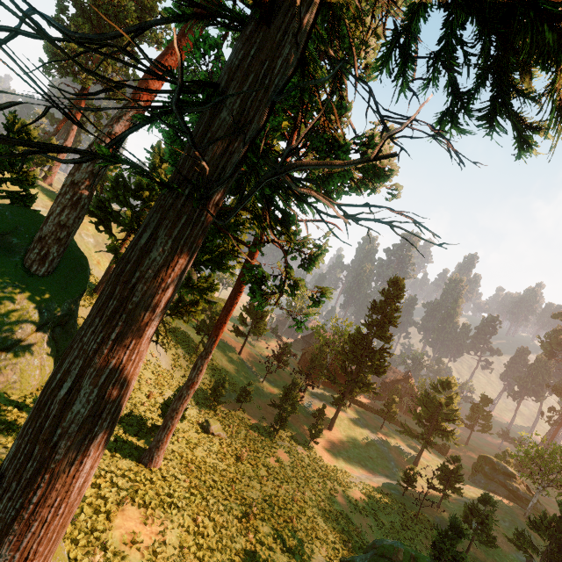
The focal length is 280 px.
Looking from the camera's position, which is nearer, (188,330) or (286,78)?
(286,78)

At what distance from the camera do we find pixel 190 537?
1145 centimetres

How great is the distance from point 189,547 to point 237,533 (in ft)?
10.4

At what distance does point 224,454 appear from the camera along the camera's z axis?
2027 cm

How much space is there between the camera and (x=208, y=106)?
2.86 meters

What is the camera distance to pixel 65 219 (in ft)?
52.3

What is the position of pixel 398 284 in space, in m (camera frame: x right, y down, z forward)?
(16.62, 0.56, 39.84)

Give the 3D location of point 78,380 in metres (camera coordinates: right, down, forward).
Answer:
(-4.03, 1.98, 5.59)

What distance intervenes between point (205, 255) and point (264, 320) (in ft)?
85.7

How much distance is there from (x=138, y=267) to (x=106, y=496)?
1076 cm

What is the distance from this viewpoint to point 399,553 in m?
14.1

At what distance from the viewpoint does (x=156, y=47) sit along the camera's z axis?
45.4m

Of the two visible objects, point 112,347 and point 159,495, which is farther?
point 159,495

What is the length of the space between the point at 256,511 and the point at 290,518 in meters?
2.79

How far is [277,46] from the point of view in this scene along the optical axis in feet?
20.4

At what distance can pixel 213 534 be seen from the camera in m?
12.4

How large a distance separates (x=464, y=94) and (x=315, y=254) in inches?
278

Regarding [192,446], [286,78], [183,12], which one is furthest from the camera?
[192,446]

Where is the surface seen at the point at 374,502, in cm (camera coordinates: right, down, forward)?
(934, 2216, 2808)

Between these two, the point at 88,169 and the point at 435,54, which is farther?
the point at 88,169

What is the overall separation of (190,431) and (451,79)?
24.2m

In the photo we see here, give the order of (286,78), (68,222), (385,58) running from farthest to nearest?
(68,222) > (385,58) > (286,78)

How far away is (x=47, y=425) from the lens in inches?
215
